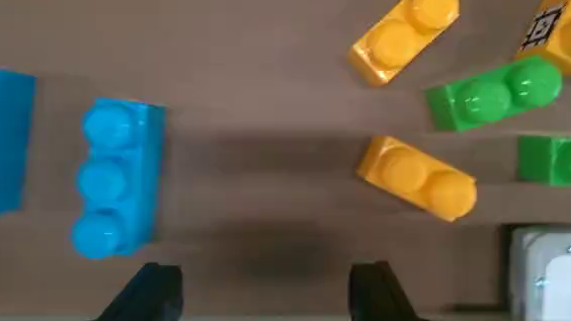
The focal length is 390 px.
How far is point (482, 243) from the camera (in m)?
0.281
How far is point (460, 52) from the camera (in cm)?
27.4
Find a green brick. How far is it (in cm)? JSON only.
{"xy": [527, 83], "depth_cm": 22.3}
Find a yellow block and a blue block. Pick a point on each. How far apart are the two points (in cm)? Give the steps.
Yellow block: pixel (399, 36), depth ~ 21.8 cm
Blue block: pixel (123, 129), depth ~ 21.8 cm
Gap in the image plane ~ 16.3 cm
Depth gap = 21.8 - 21.8 = 0.0 cm
Total distance = sqrt(gap in the image plane**2 + depth gap**2) = sqrt(16.3**2 + 0.0**2) = 16.3 cm
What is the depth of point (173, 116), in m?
0.272
